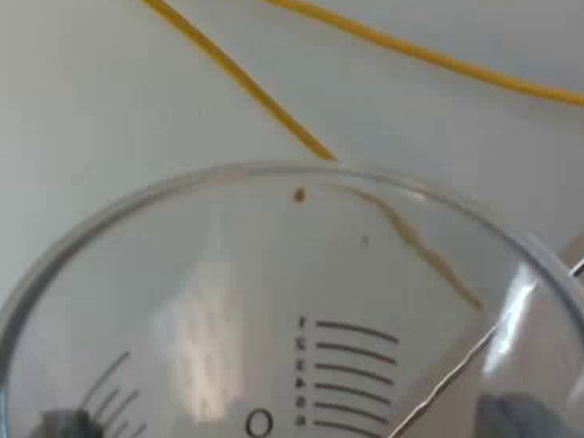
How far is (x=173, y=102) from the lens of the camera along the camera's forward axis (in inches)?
35.19

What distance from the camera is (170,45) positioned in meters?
0.87

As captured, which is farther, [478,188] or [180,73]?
[478,188]

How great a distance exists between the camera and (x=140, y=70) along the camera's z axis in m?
0.87

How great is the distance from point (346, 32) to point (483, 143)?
19.2 centimetres

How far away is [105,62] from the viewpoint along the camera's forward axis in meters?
0.86

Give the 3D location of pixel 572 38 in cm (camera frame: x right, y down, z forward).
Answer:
(27.0, -17.4, 95.4)

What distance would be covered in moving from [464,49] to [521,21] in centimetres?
6.0

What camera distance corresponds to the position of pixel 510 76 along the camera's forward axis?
961mm

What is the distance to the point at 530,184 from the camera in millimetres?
1031

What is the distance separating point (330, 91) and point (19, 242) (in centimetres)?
32.7

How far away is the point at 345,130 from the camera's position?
0.94 m

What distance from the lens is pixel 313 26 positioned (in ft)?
2.94

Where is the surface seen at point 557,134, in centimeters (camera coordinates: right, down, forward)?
(27.4, -8.7, 101.1)

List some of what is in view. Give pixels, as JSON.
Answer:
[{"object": "clear measuring glass", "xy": [265, 364]}]

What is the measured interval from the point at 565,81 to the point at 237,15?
33.7 centimetres
